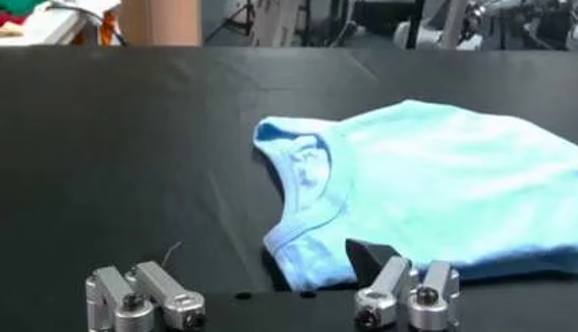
[request] Estimate how far from the lens point (x=262, y=72) is. A rough figure will do.
[reply] 24 inches.
[request] Compute the depth of the T-shirt at (x=465, y=188) in camera coordinates. A rough figure will do. Write 'can't see it' for anything that's not in the picture.
[reply] 14 inches.
[request] Let me check the distance from point (x=548, y=184) to point (x=145, y=99). A rough figure will do.
[reply] 16 inches.
